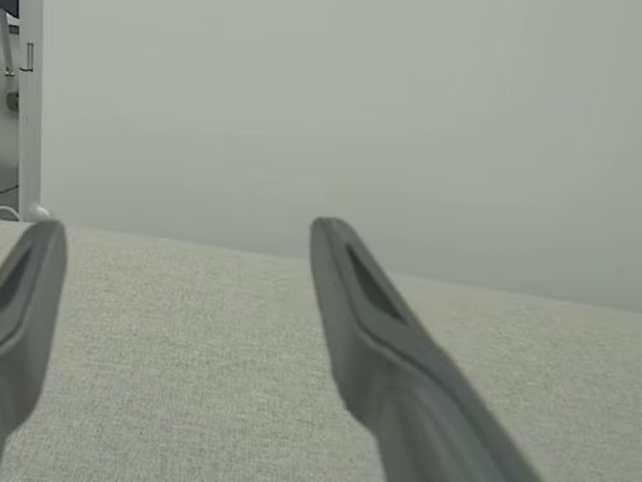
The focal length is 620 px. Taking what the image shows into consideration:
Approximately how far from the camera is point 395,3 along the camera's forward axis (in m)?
0.61

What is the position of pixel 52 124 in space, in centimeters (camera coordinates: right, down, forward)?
(-30.2, -13.3, 65.3)

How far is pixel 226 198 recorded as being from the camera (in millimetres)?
694

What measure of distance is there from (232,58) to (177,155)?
0.408 ft

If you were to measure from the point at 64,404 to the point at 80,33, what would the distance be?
0.46 meters

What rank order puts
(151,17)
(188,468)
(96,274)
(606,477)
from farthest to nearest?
(151,17)
(96,274)
(606,477)
(188,468)

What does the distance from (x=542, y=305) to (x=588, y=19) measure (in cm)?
28.7

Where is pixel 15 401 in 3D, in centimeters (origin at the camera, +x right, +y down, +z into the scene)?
(-4.0, 2.2, 7.7)

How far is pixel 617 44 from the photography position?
0.63 meters

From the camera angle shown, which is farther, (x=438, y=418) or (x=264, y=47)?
(x=264, y=47)

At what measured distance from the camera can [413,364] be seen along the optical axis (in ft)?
0.28

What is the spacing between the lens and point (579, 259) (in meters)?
0.73

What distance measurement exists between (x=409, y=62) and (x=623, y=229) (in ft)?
0.92

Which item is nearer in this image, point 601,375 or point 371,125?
point 601,375

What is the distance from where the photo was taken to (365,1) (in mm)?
609

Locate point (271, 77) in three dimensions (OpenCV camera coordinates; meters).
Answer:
(-0.050, -0.169, 0.637)

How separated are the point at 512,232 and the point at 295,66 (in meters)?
0.29

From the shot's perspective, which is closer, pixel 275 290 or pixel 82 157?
pixel 275 290

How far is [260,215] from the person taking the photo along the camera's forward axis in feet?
2.31

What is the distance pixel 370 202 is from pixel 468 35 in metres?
0.19

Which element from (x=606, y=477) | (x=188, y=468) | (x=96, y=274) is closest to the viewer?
(x=188, y=468)

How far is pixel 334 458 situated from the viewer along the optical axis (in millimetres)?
307

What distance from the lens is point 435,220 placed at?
2.322 feet
